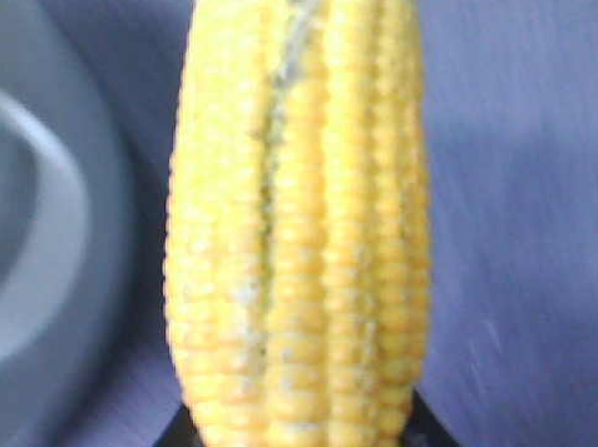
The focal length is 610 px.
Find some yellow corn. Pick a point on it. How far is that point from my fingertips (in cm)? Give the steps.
Where the fingertips would meet: at (286, 426), depth: about 11.7 cm
Yellow corn: at (296, 267), depth: about 7.6 cm
Forward = object depth - fingertip depth = 7.6 - 11.7 = -4.1 cm
Right of the fingertips: about 0.1 cm
Down from the fingertips: about -3.1 cm
Distance = sqrt(forward^2 + right^2 + down^2) = sqrt((-4.1)^2 + 0.1^2 + (-3.1)^2) = 5.1 cm
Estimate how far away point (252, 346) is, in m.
0.07
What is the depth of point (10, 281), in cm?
17.5
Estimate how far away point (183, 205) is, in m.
0.08
